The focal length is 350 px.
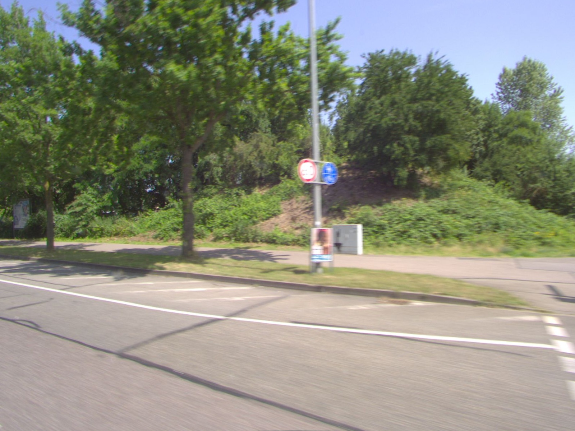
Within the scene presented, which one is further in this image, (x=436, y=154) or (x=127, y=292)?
(x=436, y=154)

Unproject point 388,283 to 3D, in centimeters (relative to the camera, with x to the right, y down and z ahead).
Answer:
(226, 146, 779)

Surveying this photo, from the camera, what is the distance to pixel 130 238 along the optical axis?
76.7 ft

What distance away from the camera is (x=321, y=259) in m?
9.47

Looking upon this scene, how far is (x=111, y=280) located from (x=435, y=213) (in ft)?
46.4

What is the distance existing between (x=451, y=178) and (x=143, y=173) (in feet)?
71.4

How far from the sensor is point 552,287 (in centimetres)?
776

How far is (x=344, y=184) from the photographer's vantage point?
22.3 meters

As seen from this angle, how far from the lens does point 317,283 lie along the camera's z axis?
26.9ft

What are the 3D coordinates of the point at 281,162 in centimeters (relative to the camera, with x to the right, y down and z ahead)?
(-39, -343, 2411)

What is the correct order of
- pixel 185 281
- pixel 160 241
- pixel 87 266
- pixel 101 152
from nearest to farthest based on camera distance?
pixel 185 281, pixel 87 266, pixel 101 152, pixel 160 241

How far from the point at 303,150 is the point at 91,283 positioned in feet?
74.9

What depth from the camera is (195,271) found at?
10412 millimetres

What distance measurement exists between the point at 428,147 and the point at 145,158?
2262 centimetres

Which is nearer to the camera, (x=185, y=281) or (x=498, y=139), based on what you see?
(x=185, y=281)

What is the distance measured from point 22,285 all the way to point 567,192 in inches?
1119

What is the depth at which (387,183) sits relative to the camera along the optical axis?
65.0ft

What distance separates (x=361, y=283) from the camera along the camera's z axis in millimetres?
7905

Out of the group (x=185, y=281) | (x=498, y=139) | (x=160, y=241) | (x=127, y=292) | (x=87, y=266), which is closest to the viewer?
(x=127, y=292)

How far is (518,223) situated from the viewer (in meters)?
17.2

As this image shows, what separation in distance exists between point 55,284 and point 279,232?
37.7 ft

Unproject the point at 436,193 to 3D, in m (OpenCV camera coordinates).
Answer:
(8.52, -1.22, 20.09)

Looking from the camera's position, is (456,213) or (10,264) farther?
(456,213)
